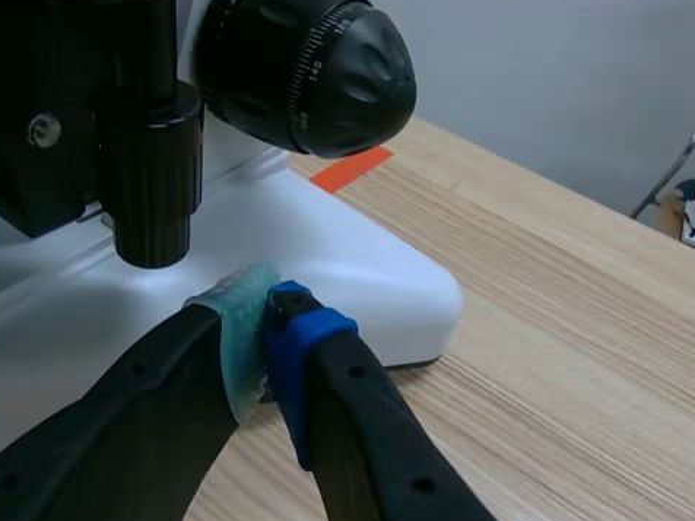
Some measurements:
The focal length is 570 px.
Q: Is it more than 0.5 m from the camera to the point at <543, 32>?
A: yes
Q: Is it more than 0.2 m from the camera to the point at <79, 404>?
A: no
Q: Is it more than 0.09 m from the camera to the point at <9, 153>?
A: yes
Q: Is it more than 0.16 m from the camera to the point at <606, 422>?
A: yes
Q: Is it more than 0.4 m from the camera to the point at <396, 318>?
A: no
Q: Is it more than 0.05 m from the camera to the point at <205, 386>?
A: yes
